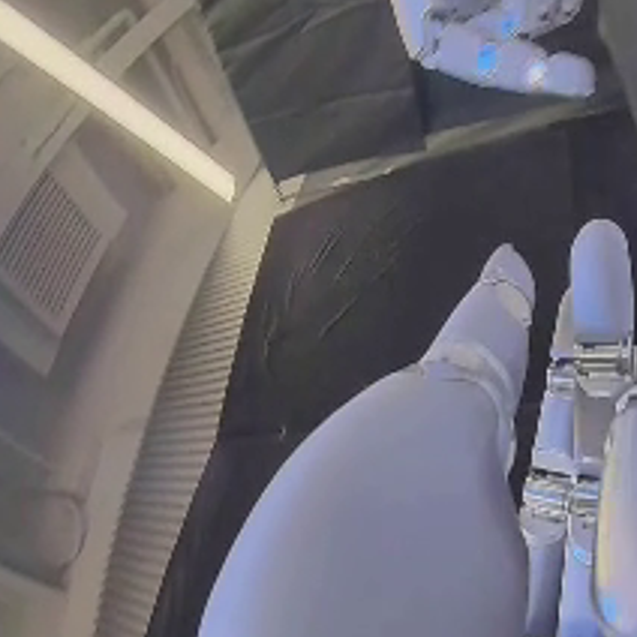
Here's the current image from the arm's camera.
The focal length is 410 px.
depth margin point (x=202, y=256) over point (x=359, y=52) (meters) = 0.67
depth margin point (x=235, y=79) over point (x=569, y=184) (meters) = 0.50
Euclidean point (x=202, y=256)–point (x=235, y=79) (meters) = 0.70
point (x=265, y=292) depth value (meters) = 1.41
